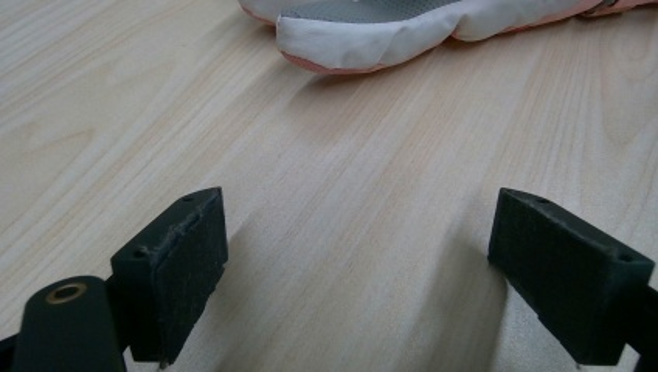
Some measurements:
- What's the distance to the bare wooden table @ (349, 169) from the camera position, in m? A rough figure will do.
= 0.12
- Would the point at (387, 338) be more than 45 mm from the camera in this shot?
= yes
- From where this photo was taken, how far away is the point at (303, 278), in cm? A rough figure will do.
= 10
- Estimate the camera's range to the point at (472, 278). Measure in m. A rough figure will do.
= 0.10
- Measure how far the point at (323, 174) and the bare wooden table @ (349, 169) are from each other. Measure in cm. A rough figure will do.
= 1
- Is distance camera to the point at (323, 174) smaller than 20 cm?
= yes
